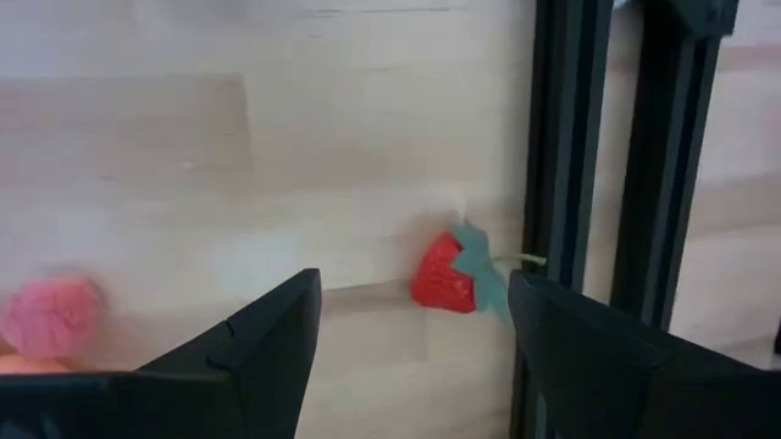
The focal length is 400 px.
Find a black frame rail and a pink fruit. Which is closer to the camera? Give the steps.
Black frame rail: at (555, 183), depth ≈ 16.6 cm
Pink fruit: at (44, 318), depth ≈ 13.0 cm
Compare the depths: 13.0 < 16.6
Closer: pink fruit
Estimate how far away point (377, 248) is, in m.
0.17
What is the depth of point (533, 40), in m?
0.17
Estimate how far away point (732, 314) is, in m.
0.23
